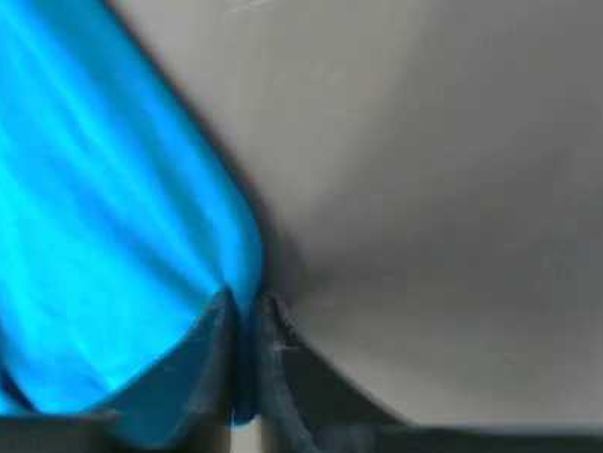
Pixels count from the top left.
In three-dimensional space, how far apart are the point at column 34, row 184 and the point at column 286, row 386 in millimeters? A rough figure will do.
103
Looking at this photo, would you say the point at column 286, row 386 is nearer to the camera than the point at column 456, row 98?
yes
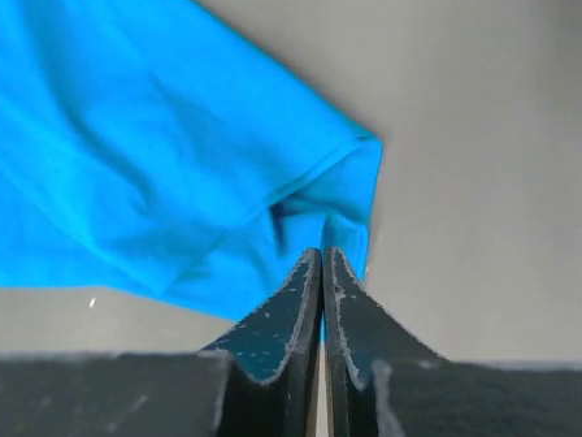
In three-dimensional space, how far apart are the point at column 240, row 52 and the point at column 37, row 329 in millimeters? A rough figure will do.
212
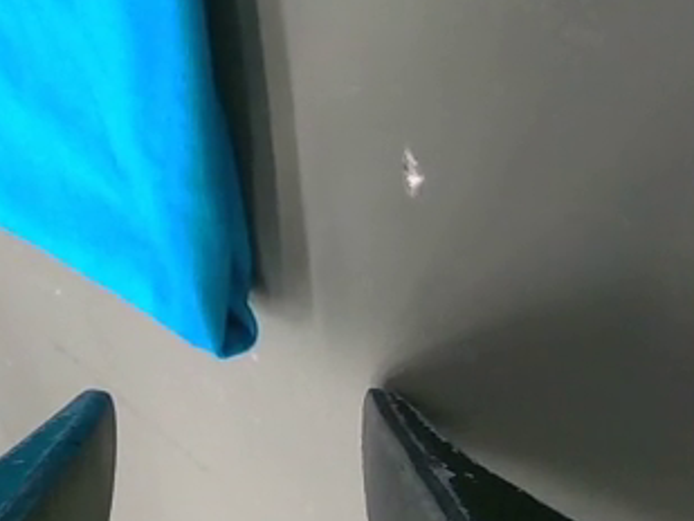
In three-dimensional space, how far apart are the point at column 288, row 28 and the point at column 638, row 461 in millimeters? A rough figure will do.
73
